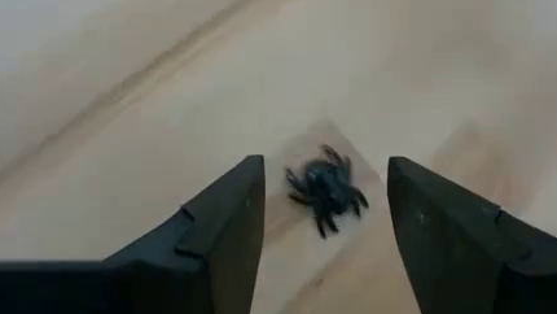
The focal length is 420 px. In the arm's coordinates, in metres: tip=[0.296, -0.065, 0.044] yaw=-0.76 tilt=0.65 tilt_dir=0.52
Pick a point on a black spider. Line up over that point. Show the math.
Black spider: pixel (325, 192)
Spot straight below the gripper: (287, 188)
Gap right in the image ≈ 0.015 m
Gap up in the image ≈ -0.001 m
Image right, in the arm's axes = (cos(yaw), sin(yaw)) = (cos(-0.76), sin(-0.76)) = (0.725, -0.689)
Image up, in the arm's axes = (-sin(yaw), cos(yaw)) = (0.689, 0.725)
Move = gap right × image right + gap up × image up = 0.015 × (0.725, -0.689) + (-0.001) × (0.689, 0.725) = (0.010, -0.011) m
New position = tip + move = (0.296, -0.065) + (0.010, -0.011) = (0.306, -0.076) m
Length of the move = √(0.010² + (-0.011)²) = 0.015 m
Lined up before moving (within 0.02 m)? 0.015 < 0.02, so yes
